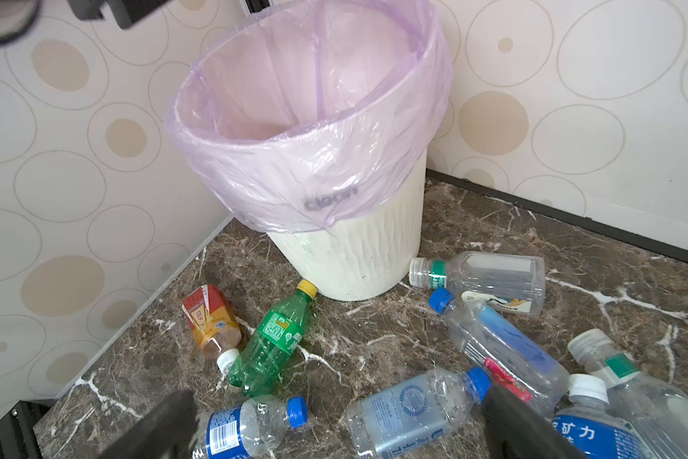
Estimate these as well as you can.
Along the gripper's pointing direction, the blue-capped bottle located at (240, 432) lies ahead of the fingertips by 14.7 cm.
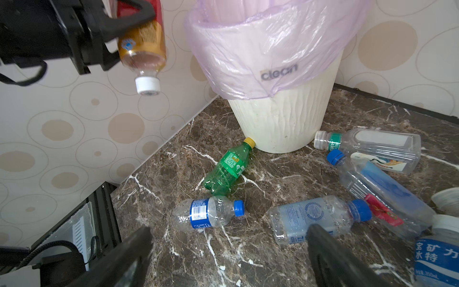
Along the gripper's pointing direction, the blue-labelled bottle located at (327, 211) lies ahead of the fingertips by 12.5 cm.
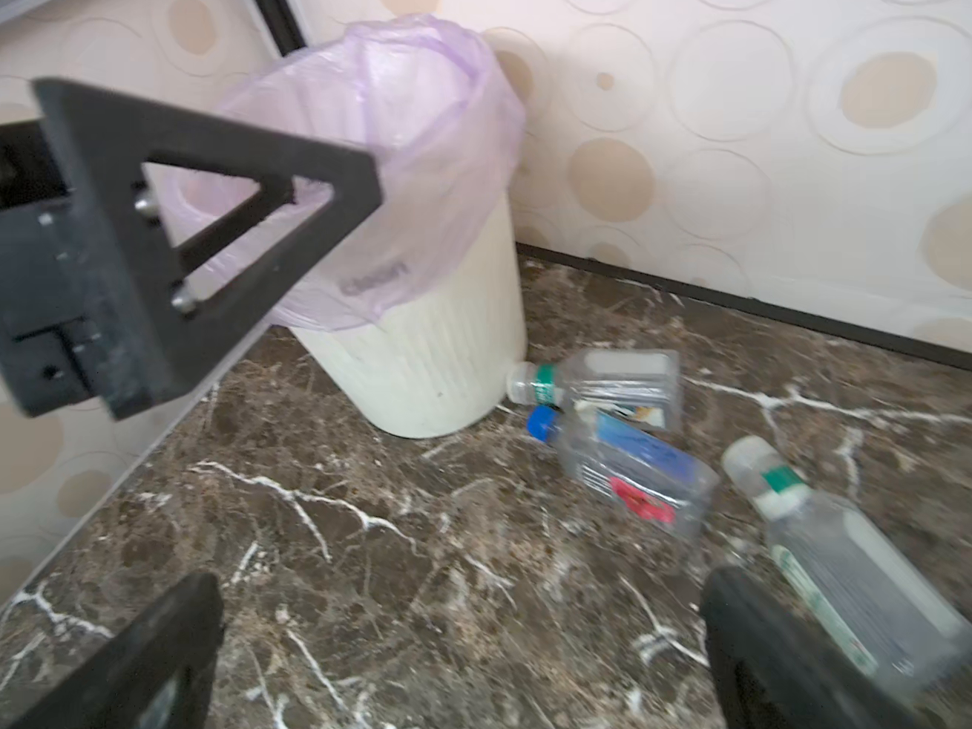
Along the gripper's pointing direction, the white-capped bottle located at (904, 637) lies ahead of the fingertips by 11.5 cm.
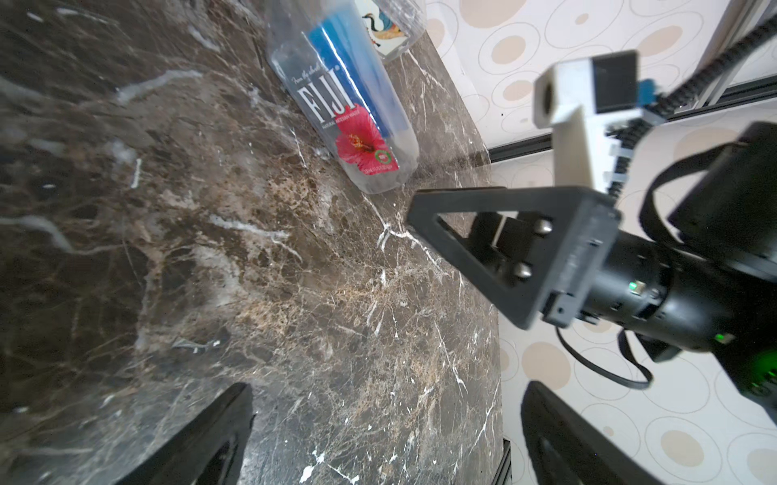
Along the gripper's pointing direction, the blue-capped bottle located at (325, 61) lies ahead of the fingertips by 12.3 cm.
